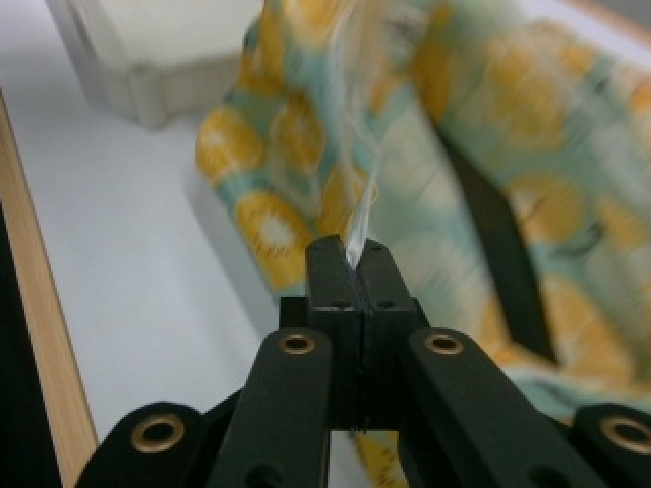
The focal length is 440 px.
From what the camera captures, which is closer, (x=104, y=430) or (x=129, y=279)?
(x=104, y=430)

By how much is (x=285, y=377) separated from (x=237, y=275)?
15.1cm

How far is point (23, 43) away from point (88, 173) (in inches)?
5.97

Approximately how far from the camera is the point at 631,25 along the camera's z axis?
18.49 inches

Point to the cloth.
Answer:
(525, 173)

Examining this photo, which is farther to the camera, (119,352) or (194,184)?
(194,184)

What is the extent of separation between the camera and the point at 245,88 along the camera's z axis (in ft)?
0.703

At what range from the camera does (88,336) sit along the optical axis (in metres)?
0.182

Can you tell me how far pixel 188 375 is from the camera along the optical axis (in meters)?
0.177

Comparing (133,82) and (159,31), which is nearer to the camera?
(133,82)

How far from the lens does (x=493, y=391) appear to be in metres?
0.061

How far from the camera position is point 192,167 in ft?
0.819

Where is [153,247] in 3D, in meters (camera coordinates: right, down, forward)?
(-0.085, 0.002, 0.213)

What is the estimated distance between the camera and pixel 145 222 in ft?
0.729

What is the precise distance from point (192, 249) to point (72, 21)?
0.246 metres

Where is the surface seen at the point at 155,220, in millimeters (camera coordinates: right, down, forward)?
(-88, -12, 224)

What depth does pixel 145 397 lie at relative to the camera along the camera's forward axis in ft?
0.557

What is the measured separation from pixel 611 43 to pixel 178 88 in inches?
14.94
